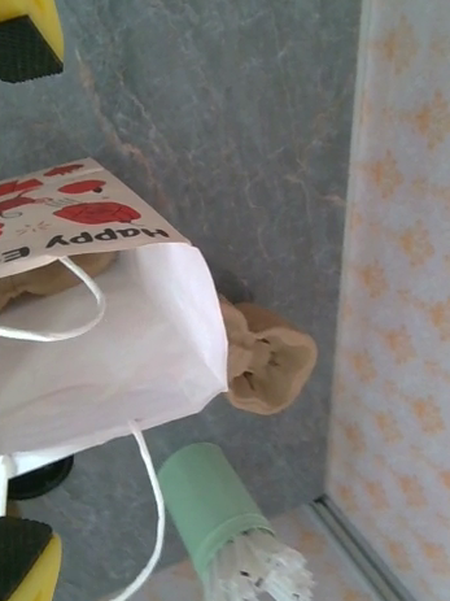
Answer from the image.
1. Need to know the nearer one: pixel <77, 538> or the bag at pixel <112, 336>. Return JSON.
{"result": "bag at pixel <112, 336>"}
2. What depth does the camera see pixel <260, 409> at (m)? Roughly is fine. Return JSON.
{"result_m": 0.59}
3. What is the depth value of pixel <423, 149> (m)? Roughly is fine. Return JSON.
{"result_m": 0.56}
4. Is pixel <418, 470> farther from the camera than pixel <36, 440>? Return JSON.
{"result": true}
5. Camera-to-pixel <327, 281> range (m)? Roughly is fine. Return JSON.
{"result_m": 0.70}
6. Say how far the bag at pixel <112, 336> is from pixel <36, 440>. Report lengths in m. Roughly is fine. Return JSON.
{"result_m": 0.11}
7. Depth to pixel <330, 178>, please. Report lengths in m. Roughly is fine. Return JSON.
{"result_m": 0.63}
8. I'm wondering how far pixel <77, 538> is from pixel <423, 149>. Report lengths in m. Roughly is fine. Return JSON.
{"result_m": 0.66}
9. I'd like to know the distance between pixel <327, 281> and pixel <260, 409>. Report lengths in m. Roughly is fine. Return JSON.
{"result_m": 0.22}
